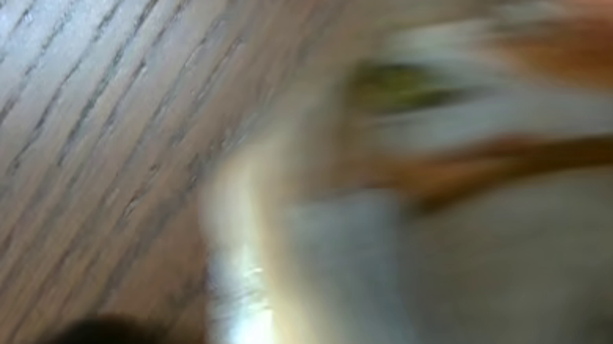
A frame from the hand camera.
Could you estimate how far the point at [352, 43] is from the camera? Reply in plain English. Approximately 8.8 cm.
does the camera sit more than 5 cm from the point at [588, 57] Yes
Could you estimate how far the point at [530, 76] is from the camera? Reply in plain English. Roughly 8.4 cm from the viewpoint.
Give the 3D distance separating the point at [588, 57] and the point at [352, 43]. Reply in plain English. They're about 3.9 cm apart.
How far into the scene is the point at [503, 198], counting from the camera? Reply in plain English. Somewhere near 8.4 cm.
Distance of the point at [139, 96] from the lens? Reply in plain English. It's roughly 8.9 cm from the lens.
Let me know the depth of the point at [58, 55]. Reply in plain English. It's 8.8 cm away.
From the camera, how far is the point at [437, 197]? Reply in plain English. Roughly 8.4 cm from the viewpoint.
